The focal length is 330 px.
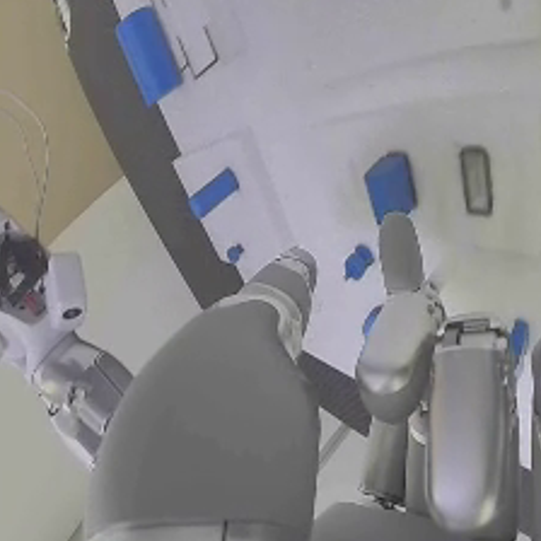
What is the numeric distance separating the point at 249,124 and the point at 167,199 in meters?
0.306

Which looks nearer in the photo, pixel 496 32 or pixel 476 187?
pixel 496 32

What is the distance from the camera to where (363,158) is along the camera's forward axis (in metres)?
0.151

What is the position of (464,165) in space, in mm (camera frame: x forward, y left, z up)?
(107, -71, 34)

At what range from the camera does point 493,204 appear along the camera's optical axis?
10.5 centimetres

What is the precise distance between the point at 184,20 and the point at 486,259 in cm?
19.7

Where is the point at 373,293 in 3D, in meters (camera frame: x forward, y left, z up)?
(0.211, -0.068, -0.012)

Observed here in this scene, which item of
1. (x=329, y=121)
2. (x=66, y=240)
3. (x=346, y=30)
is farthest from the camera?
(x=66, y=240)

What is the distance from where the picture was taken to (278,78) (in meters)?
0.170

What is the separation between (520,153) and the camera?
0.088 meters

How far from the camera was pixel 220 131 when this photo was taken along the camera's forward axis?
252mm

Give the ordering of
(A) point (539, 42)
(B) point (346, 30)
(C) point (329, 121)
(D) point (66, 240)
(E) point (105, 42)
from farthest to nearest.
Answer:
(D) point (66, 240), (E) point (105, 42), (C) point (329, 121), (B) point (346, 30), (A) point (539, 42)

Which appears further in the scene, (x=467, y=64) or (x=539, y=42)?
(x=467, y=64)

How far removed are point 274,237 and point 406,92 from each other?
6.25 inches

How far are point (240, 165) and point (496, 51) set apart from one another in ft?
0.597

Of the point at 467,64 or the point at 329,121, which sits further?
the point at 329,121

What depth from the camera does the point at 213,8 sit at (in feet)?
0.539

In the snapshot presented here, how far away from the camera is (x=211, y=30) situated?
16.8 centimetres

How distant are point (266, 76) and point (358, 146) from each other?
66mm

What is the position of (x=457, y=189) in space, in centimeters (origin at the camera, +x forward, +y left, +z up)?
(11.6, -7.3, 2.8)

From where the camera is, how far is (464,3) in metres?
0.078

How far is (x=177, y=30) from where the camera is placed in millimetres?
195

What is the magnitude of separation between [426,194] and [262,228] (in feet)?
0.507
